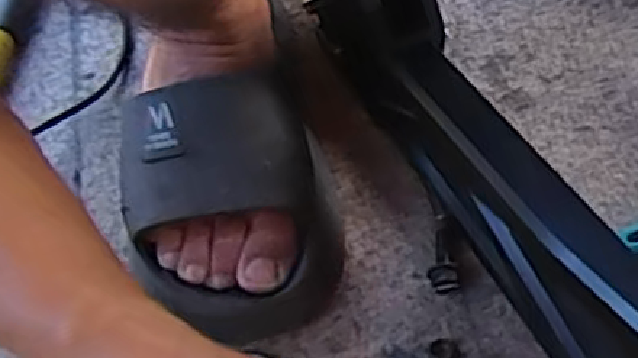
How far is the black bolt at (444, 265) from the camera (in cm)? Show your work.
Edges: (439, 230), (449, 294)
Physical size: about 3.6 cm
Apparent size = sqrt((449 - 439)^2 + (294 - 230)^2) = 65 px
Focal length: about 850 px
Depth = focal length * physical size / apparent size = 850 * 3.6 / 65 = 47.1 cm
